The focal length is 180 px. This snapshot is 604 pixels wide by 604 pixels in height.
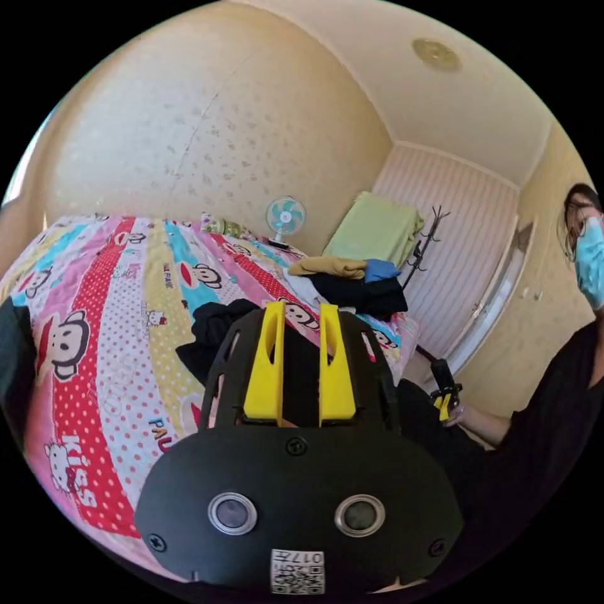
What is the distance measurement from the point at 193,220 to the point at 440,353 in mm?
3892

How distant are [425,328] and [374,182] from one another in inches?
107.69

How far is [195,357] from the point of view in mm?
310

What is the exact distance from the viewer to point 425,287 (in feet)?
8.332

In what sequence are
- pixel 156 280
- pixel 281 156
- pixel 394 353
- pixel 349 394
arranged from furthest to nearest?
1. pixel 281 156
2. pixel 394 353
3. pixel 156 280
4. pixel 349 394

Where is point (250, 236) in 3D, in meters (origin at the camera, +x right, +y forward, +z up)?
(-0.515, 1.556, 0.684)

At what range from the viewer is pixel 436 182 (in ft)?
6.476

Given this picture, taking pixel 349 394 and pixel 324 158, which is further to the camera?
pixel 324 158

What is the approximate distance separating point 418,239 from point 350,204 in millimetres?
1232

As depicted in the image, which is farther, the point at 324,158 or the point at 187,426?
the point at 324,158

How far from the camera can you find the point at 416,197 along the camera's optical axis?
225.8cm

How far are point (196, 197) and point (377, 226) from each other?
238.8 centimetres

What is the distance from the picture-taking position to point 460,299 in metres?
2.189

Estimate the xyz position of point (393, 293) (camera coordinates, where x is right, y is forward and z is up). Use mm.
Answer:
(504, 942, 87)

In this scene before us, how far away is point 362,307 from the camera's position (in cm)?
95.6

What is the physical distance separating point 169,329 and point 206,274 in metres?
0.391

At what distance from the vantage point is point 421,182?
2142 millimetres

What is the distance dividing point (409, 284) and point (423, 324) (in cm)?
72.6

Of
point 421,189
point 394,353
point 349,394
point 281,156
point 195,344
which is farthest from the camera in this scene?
point 421,189

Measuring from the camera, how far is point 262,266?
3.408 ft

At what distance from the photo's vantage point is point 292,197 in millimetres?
1592

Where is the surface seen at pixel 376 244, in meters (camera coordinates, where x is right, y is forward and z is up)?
(1.053, 2.408, 0.949)

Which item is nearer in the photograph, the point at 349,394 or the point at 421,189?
the point at 349,394
